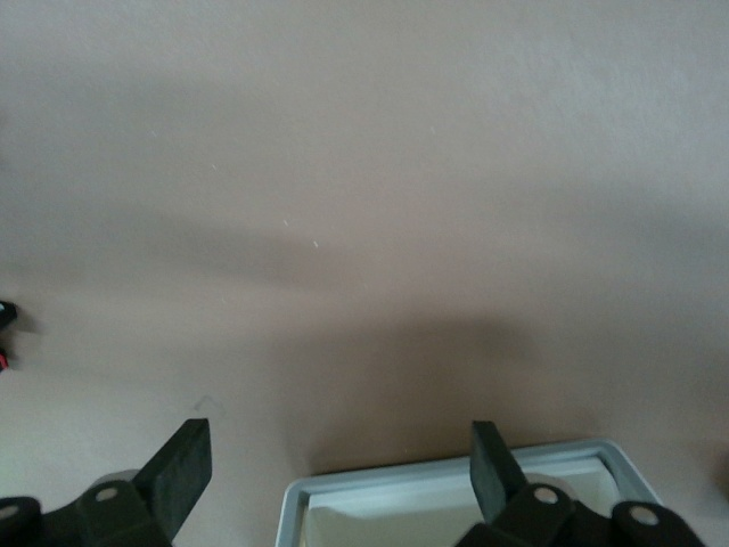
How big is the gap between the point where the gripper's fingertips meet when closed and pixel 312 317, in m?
0.18

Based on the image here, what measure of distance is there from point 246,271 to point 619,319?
0.916 feet

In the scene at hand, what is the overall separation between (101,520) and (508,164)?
0.900 ft

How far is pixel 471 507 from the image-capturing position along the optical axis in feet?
1.21

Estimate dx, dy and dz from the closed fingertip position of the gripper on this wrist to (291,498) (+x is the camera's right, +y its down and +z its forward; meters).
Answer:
(-0.055, 0.123, 0.206)

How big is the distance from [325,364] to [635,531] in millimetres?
276

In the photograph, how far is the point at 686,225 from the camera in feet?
0.98

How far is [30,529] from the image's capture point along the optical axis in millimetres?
97

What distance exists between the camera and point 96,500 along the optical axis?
103 millimetres

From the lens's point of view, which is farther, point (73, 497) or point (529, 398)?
point (73, 497)

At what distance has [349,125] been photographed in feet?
0.92

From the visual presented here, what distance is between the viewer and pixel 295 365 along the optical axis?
352 mm

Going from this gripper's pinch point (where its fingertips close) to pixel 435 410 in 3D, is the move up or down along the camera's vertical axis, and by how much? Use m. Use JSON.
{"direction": "down", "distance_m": 0.048}

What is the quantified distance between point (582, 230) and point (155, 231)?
299 millimetres

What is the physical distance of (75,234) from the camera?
1.030 ft

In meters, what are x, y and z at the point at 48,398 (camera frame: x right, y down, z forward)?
(-0.272, 0.102, 0.372)

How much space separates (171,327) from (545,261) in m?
0.28

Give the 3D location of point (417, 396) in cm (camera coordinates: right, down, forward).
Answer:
(4.0, 9.6, 36.1)

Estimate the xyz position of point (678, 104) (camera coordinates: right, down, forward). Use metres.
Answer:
(0.192, -0.108, 0.270)

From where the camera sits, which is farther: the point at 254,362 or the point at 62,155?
the point at 254,362

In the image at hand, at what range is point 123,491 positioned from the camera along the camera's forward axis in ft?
0.35

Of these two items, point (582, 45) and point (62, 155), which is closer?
point (582, 45)

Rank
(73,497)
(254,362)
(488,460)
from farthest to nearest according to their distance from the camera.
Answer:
1. (73,497)
2. (254,362)
3. (488,460)

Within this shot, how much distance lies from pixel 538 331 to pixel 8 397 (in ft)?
1.45

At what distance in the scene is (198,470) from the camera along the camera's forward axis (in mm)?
142

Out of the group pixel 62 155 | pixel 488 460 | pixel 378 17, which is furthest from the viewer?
pixel 62 155

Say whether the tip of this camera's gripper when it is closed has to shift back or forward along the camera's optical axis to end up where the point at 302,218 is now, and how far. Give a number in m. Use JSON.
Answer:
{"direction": "forward", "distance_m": 0.141}
